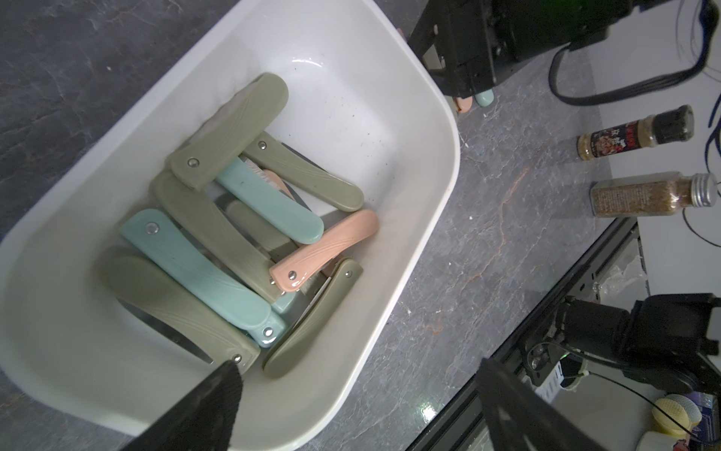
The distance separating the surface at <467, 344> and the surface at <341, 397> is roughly 0.20 meters.
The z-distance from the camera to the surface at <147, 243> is 0.15 meters.
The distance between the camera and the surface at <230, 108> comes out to 0.17 meters.
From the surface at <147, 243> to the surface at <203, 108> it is 0.08 meters.
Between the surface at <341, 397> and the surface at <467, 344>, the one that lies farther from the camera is the surface at <467, 344>.
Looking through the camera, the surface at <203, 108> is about 0.15 meters away.
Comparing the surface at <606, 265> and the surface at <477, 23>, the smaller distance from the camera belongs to the surface at <477, 23>.
